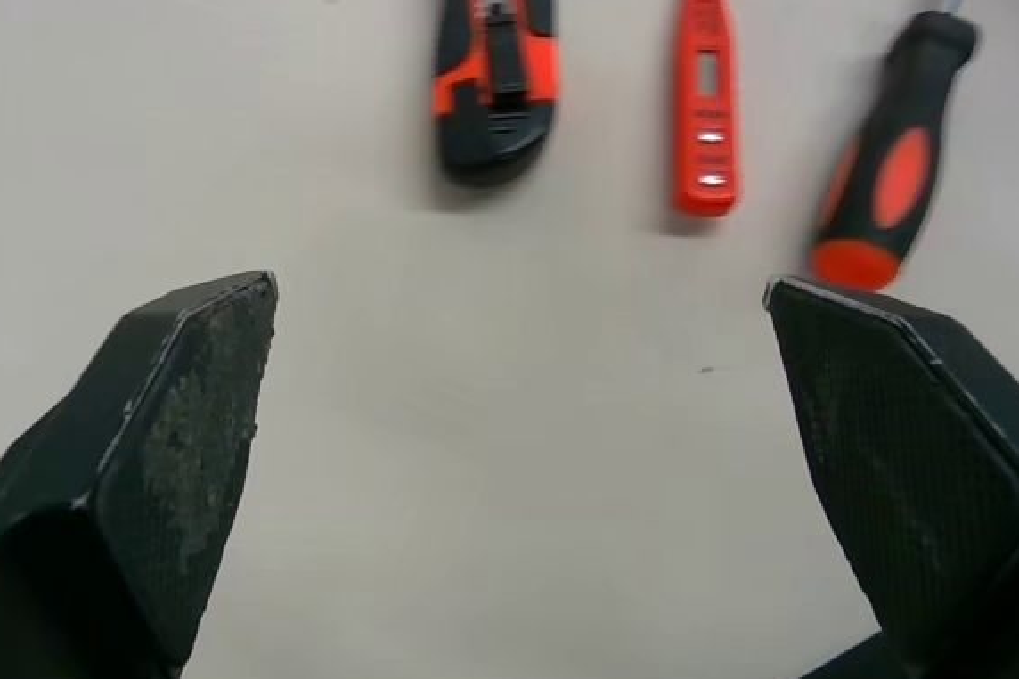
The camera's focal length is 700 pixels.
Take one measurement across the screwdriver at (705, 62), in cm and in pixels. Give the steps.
Actual span ≈ 1.8 cm
Edges: (676, 62), (733, 62)
Span in the image = 733 - 676 = 57 px
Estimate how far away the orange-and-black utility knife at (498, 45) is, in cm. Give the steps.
Actual span ≈ 3.7 cm
Edges: (439, 45), (554, 45)
Span in the image = 554 - 439 = 115 px
Depth = focal length × actual span / span in the image = 700 × 3.7 / 115 = 22.5 cm
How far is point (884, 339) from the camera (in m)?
0.07
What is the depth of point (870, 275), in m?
0.19
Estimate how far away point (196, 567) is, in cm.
7.1
